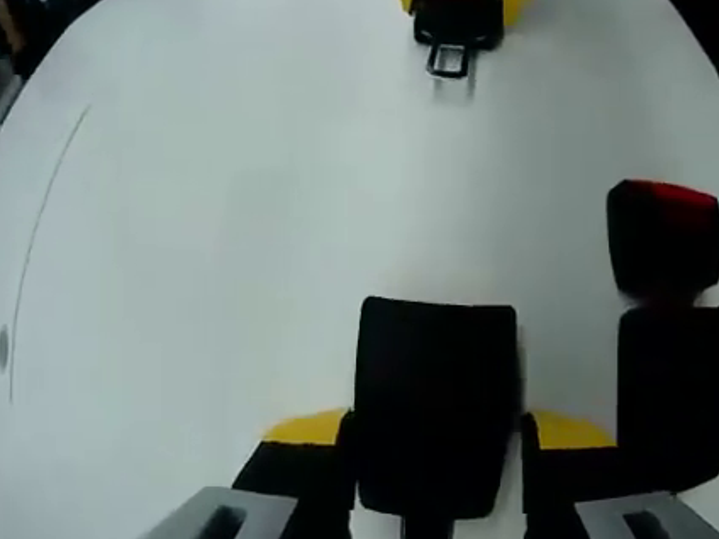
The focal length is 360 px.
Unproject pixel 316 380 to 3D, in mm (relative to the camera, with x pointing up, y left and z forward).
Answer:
(-44, 19, 140)

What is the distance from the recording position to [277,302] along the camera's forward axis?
6.03 inches

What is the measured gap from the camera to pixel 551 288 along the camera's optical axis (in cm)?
12.9

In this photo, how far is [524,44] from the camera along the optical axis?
169 mm

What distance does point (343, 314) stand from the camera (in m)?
0.145

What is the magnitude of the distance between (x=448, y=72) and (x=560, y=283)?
12.2cm

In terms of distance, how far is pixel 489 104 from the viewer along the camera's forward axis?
0.160m

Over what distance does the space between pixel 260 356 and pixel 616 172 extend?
0.185 m

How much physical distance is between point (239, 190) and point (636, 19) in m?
0.306

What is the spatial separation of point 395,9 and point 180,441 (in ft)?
0.940

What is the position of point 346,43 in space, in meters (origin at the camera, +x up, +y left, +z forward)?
(0.141, 0.015, 0.196)

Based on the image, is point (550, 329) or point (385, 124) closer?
point (550, 329)

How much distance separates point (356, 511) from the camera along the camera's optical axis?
121 millimetres

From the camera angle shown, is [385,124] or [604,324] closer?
[604,324]

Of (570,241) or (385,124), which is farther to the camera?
(385,124)

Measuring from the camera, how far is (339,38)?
199mm

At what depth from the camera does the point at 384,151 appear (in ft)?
0.537

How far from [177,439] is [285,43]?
24.5 centimetres

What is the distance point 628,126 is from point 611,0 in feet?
0.494

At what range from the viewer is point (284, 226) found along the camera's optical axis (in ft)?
0.536

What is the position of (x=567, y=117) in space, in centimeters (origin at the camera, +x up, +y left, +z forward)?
(7.8, -10.3, 14.9)

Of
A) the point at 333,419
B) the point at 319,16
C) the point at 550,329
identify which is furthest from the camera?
the point at 319,16

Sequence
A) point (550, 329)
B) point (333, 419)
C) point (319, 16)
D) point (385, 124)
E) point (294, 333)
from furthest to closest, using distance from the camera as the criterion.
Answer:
point (319, 16), point (385, 124), point (294, 333), point (550, 329), point (333, 419)
